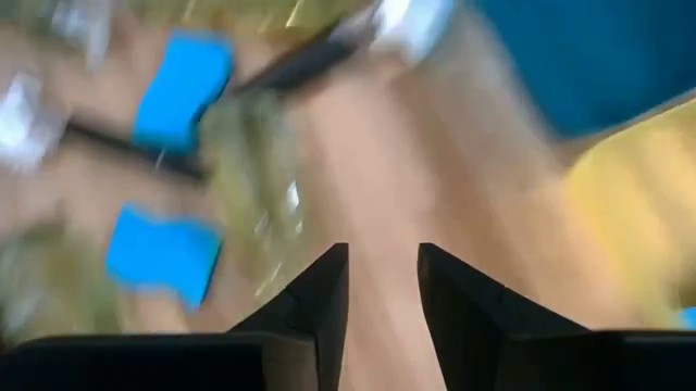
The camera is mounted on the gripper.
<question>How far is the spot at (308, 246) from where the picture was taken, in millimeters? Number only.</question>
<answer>306</answer>
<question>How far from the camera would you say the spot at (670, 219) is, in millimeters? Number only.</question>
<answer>256</answer>
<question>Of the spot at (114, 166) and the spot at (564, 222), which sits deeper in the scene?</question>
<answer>spot at (114, 166)</answer>
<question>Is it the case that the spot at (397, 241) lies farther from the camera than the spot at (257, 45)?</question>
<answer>No.</answer>
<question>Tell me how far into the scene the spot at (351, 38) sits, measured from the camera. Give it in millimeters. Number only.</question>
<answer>295</answer>
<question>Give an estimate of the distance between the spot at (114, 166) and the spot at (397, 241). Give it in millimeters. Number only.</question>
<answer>293</answer>
